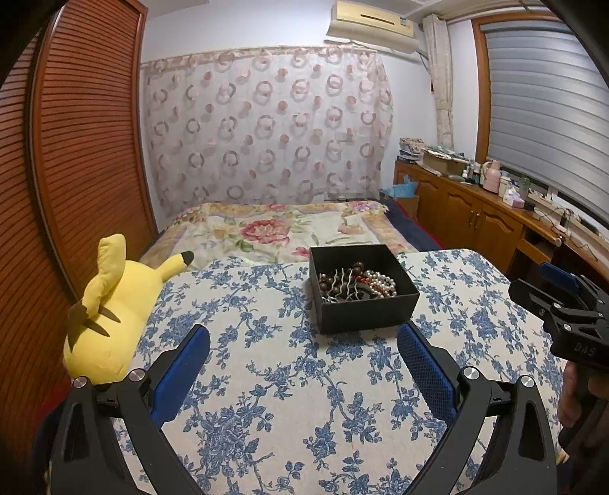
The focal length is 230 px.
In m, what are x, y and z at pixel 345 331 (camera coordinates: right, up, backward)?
(0.053, -0.093, -0.289)

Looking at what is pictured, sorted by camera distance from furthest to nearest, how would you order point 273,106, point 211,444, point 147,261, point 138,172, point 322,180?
point 322,180 → point 273,106 → point 138,172 → point 147,261 → point 211,444

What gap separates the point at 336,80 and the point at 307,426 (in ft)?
7.55

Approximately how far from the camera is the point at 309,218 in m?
1.32

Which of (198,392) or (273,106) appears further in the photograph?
(273,106)

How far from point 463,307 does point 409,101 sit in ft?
7.73

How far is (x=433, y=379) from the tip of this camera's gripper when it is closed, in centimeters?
7.9

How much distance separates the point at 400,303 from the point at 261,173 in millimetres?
1992

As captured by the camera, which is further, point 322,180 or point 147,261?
point 322,180

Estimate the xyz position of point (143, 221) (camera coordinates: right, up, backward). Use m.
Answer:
(-0.860, 0.202, -1.030)

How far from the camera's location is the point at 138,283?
502 mm

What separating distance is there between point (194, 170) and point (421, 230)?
6.237 ft

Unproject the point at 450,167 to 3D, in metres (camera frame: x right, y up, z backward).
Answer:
(1.140, 0.717, -1.471)

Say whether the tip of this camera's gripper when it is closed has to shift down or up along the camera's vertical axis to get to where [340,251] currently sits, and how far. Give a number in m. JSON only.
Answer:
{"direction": "up", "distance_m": 0.047}

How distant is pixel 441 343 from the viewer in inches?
10.34

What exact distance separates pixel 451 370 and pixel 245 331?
26.8 centimetres

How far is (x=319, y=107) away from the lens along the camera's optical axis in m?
1.77

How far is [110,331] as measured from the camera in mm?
371

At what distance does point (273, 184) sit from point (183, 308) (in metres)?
1.92

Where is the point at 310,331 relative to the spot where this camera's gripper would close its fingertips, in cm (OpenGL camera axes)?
(0.8, -5.9, -16.5)

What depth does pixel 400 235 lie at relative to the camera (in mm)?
1167

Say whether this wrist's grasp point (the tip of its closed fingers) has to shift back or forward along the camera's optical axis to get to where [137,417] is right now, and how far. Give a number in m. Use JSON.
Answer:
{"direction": "back", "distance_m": 0.088}

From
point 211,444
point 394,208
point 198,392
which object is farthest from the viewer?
point 394,208

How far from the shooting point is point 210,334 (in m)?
0.28

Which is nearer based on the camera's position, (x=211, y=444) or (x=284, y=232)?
(x=211, y=444)

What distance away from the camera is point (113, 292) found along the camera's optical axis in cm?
44.0

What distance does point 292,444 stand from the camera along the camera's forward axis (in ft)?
0.56
